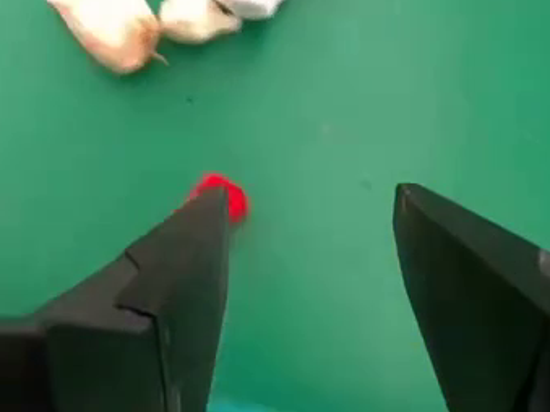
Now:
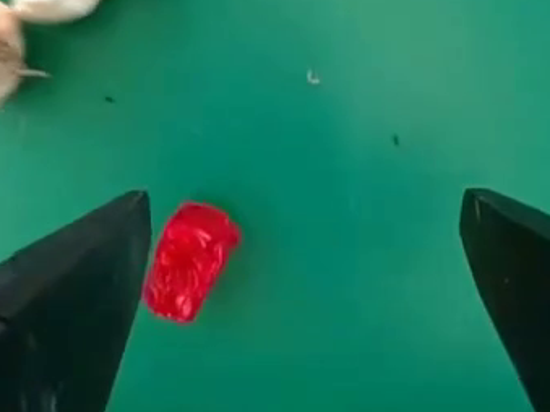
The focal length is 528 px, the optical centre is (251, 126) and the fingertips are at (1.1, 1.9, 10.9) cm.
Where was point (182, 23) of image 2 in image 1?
[252, 72]
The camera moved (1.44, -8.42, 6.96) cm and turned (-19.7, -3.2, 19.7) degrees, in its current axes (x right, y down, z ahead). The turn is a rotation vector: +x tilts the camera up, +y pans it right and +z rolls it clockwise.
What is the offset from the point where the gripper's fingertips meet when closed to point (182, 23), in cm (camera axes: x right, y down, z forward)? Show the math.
In image 1: (252, 72)
Lens distortion: small
Corrected for the turn = (252, 72) rotated by (19.7, 3.2, -19.7) degrees = (229, -125)
Shift in y = -125 - 23 = -148 px
Pixels from centre = -125 - 126 = -251 px
Depth = (focal length * move down - pixels from centre * move ahead) / shift = (528 * (-8.42) - (-251) * 6.96) / (-148) = (-4445.76 - (-1746.96)) / (-148) = -2698.8 / (-148) = 18.2 cm
Right of the camera = (x - centre x) * depth / focal length = (182 - 251) * 18.2 / 528 = -2.4 cm
Down from the camera = (y - centre y) * depth / focal length = (23 - 126) * 18.2 / 528 = -3.6 cm
From the fingertips = (right, down, depth) - fingertips = (-2.4, -3.6, 18.2) - (1.1, 1.9, 10.9) = (-3.5, -5.5, 7.3) cm
Would closing now pinch that exact spot? no
